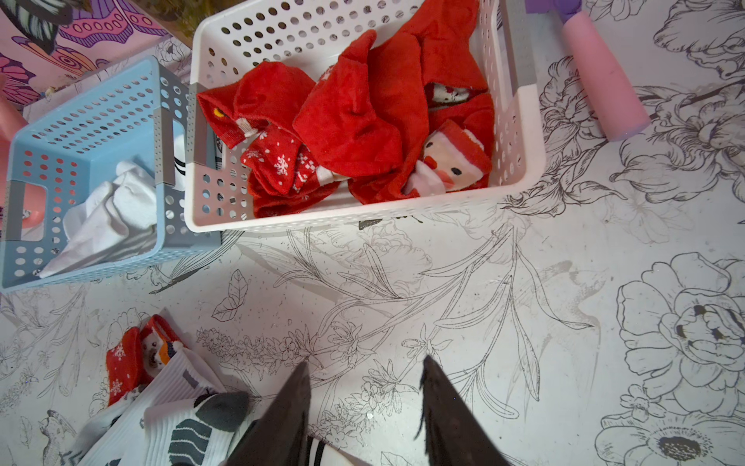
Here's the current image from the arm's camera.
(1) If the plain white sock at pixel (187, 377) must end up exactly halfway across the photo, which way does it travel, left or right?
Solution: Right
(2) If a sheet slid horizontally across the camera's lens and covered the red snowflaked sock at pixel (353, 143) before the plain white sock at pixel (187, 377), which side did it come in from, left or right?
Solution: Right
